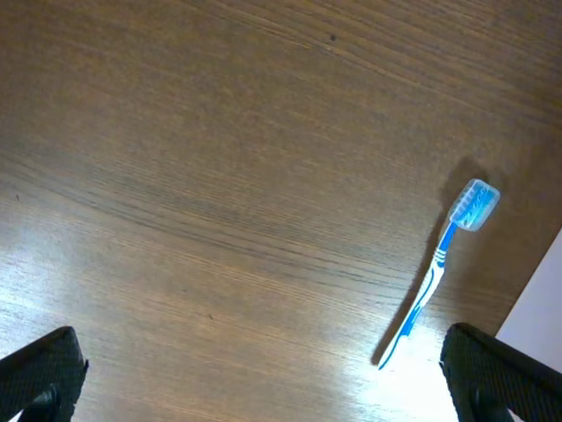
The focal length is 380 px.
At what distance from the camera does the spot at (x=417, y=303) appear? 31.6 cm.
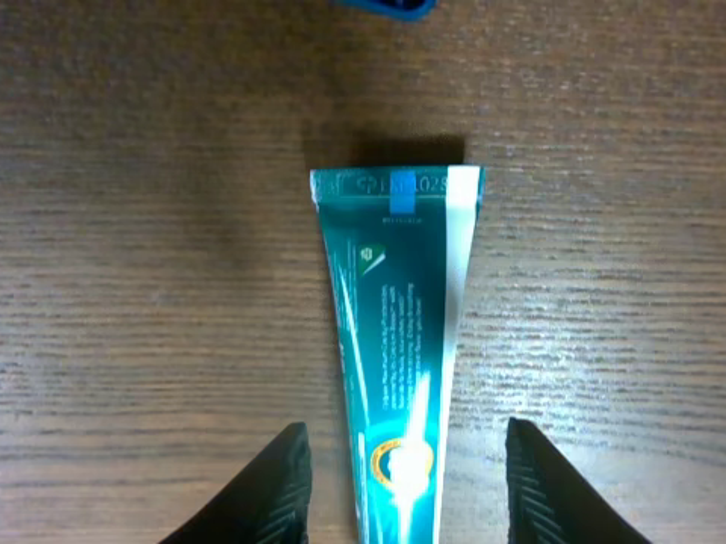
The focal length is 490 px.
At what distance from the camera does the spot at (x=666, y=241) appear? 11.1 cm.
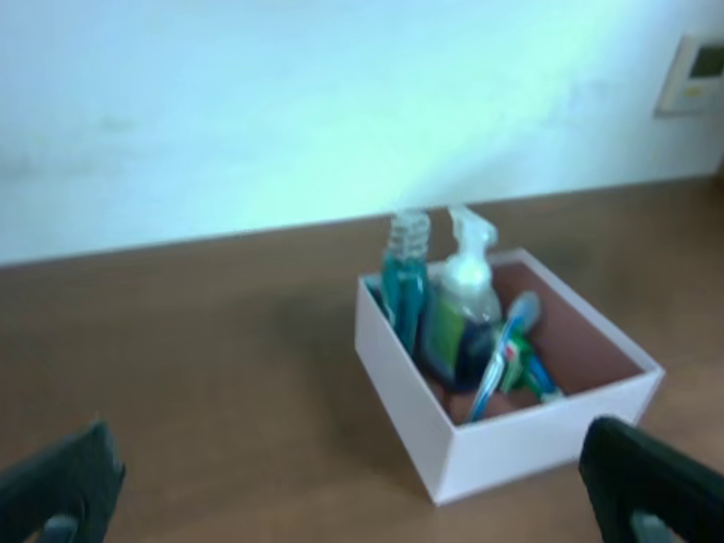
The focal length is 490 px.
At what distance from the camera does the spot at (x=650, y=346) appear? 55.1 cm.
